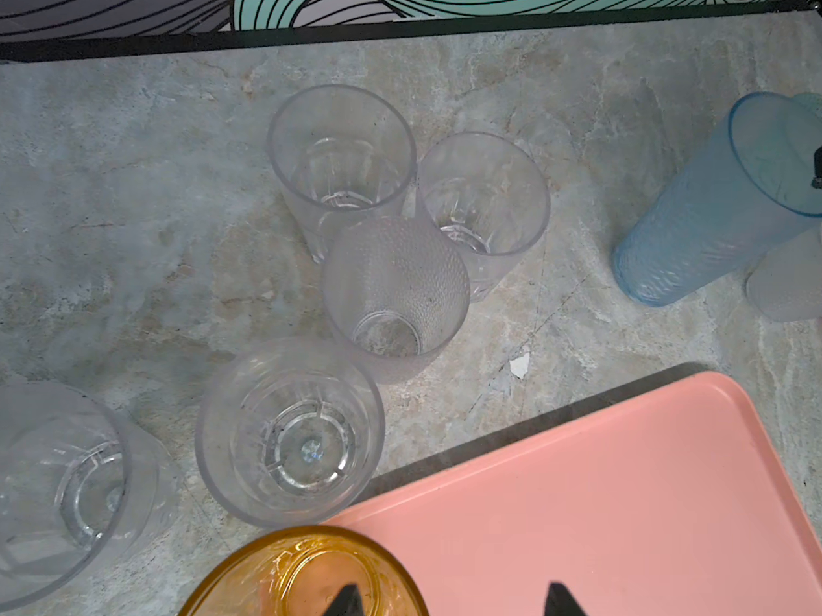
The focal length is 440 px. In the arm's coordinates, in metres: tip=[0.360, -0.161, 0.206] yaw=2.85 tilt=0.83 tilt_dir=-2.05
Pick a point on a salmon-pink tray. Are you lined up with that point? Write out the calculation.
Salmon-pink tray: pixel (641, 505)
Where the gripper would land if lowered vertically: (394, 542)
Error right in the image ≈ 0.178 m
Error up in the image ≈ 0.021 m
Image right, in the arm's axes = (cos(yaw), sin(yaw)) = (cos(2.85), sin(2.85)) = (-0.958, 0.287)
Image up, in the arm's axes = (-sin(yaw), cos(yaw)) = (-0.287, -0.958)
Move = error right × image right + error up × image up = 0.178 × (-0.958, 0.287) + 0.021 × (-0.287, -0.958) = (-0.177, 0.031) m
New position = tip + move = (0.360, -0.161) + (-0.177, 0.031) = (0.183, -0.130) m
Distance to move = √((-0.177)² + 0.031²) = 0.180 m
Lined up (within 0.02 m)? 0.180 ≥ 0.02, so no
